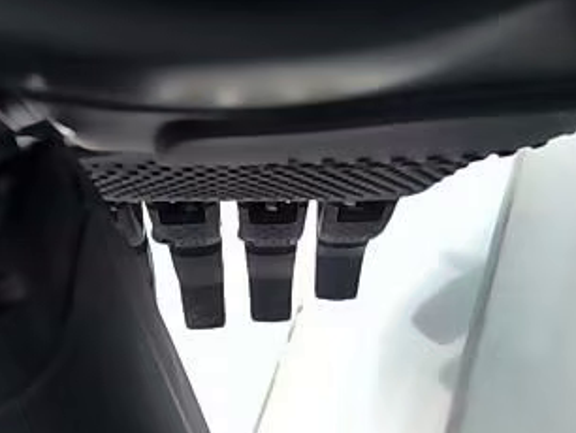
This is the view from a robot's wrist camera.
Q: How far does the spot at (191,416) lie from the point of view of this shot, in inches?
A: 3 in.
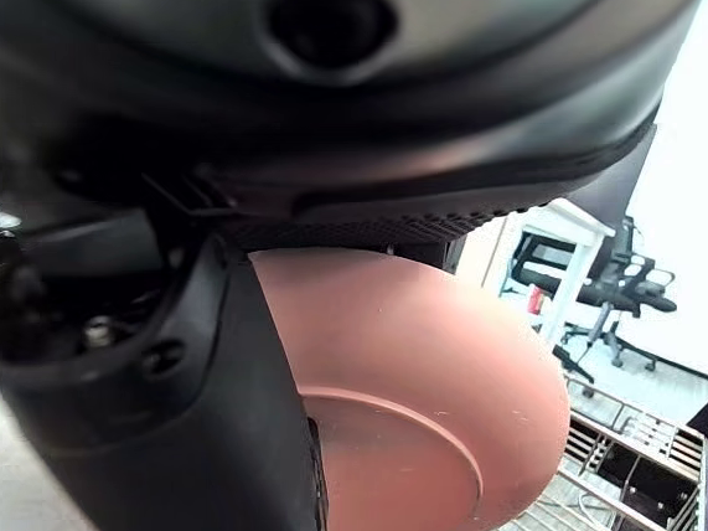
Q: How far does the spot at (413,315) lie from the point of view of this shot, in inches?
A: 4 in.
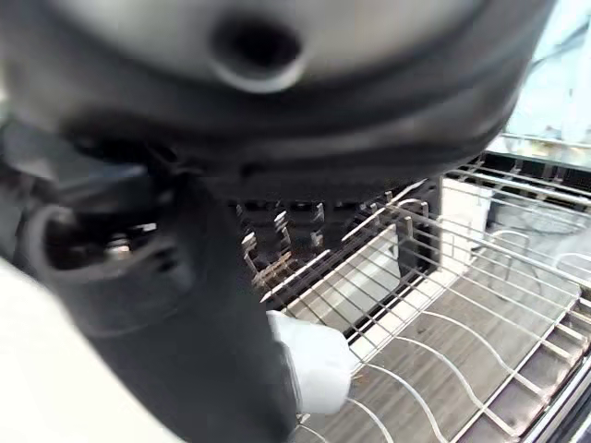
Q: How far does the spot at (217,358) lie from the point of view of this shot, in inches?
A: 3 in.
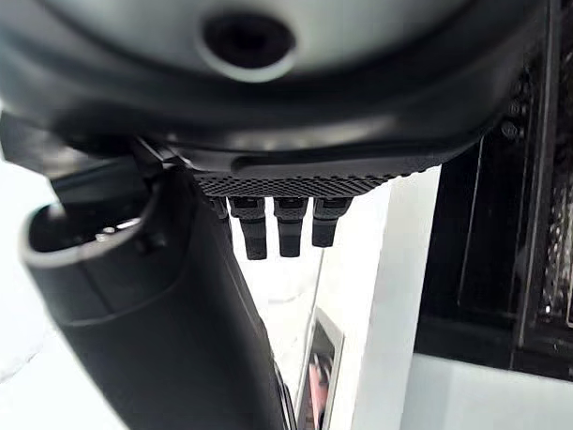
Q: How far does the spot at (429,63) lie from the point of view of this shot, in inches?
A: 2 in.
